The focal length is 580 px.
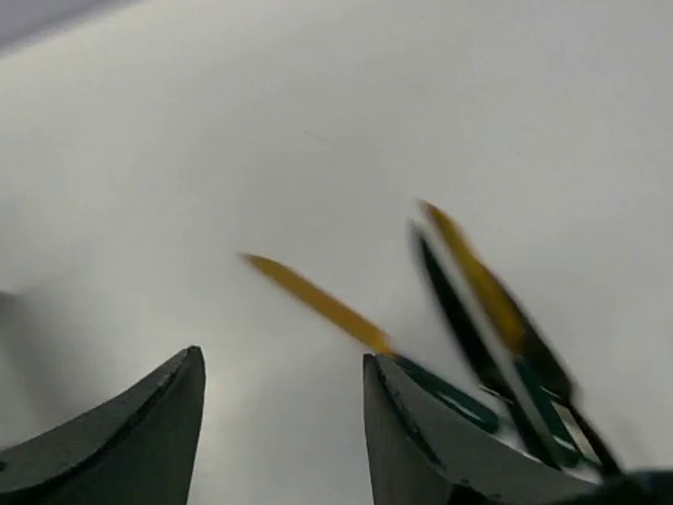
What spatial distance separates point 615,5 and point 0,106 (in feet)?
1.446

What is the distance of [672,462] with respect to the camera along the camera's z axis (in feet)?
1.238

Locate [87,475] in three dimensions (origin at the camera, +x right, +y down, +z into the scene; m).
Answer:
(-0.031, 0.028, 0.069)

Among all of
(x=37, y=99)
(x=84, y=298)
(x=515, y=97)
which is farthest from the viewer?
(x=515, y=97)

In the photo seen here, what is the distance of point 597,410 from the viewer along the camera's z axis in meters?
0.379

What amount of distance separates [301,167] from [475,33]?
0.162m

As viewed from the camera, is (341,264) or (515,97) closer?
(341,264)

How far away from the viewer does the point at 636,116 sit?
1.410 ft

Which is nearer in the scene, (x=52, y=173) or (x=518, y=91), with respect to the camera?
(x=52, y=173)

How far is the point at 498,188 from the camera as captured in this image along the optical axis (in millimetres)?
406

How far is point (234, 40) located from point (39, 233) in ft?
0.606

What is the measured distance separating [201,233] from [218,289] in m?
0.039

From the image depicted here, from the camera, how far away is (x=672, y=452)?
0.379m

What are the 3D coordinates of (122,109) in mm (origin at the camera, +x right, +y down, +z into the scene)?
(-143, -96, 389)

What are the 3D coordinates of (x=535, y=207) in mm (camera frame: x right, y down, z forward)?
(134, -30, 406)

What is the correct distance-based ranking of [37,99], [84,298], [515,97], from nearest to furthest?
[84,298] → [37,99] → [515,97]

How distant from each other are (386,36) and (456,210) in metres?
0.134

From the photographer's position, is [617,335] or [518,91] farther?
[518,91]

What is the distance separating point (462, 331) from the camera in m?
0.379

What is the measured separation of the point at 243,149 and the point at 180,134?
0.043 meters

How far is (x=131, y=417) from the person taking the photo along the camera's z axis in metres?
0.093

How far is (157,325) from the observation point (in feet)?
1.181

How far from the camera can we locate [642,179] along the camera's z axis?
0.420 m
